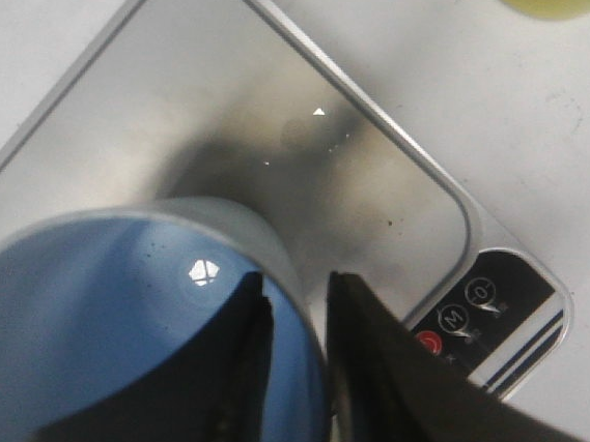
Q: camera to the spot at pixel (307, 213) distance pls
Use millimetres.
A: 171 mm
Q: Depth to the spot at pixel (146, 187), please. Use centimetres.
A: 16.9 cm
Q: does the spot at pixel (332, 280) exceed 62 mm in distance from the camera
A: yes
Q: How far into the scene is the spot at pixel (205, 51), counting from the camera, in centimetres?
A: 16.2 cm
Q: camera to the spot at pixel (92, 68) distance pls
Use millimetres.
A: 163 mm
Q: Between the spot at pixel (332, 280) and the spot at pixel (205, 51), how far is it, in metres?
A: 0.088 m
